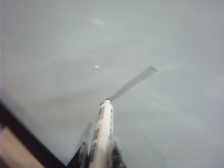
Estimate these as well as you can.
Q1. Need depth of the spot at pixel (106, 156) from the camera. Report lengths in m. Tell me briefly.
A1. 0.094 m, roughly.

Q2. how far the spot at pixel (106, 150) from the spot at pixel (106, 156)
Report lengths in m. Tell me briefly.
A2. About 0.007 m.

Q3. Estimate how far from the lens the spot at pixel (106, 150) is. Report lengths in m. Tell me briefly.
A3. About 0.100 m from the camera.

